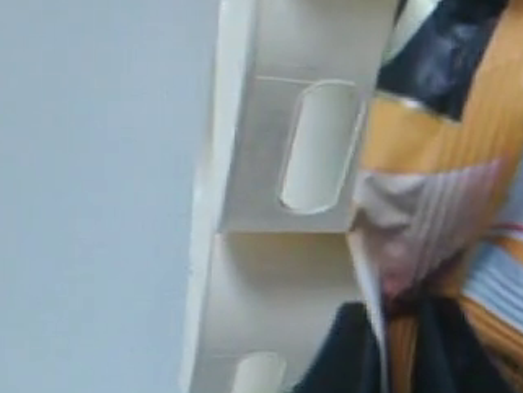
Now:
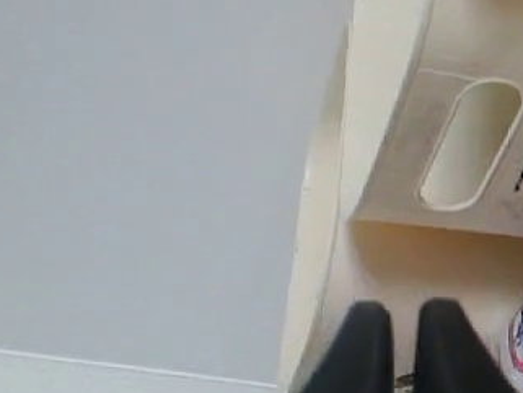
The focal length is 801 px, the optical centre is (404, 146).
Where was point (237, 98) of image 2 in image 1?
[115, 128]
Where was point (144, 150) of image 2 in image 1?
[25, 191]
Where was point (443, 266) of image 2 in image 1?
[323, 268]
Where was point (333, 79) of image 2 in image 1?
[210, 98]
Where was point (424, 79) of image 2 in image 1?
[261, 86]
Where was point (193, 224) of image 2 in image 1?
[87, 260]
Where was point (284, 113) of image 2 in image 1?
[166, 138]
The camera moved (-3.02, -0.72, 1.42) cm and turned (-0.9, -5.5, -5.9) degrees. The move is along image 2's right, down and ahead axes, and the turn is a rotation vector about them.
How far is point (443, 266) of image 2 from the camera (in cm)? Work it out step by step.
Match in image 1: (323, 268)
Lens distortion: small
With the camera's turn undone = (323, 268) rotated by (0.9, 5.5, 5.9) degrees = (389, 250)
Disparity in x = 389 - 443 = -54 px
Pixels from centre = 389 - 404 = -15 px
Depth = (focal length × move right - pixels from centre × move ahead) / disparity = (801 × (-3.02) - (-15) × 1.42) / (-54) = (-2419.02 - (-21.3)) / (-54) = -2397.72 / (-54) = 44.4 cm
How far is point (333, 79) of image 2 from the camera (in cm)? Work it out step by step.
Match in image 1: (210, 98)
Lens distortion: small
With the camera's turn undone = (210, 98) rotated by (0.9, 5.5, 5.9) degrees = (296, 71)
Disparity in x = 296 - 333 = -37 px
Pixels from centre = 296 - 404 = -108 px
Depth = (focal length × move right - pixels from centre × move ahead) / disparity = (801 × (-3.02) - (-108) × 1.42) / (-37) = (-2419.02 - (-153.36)) / (-37) = -2265.66 / (-37) = 61.2 cm
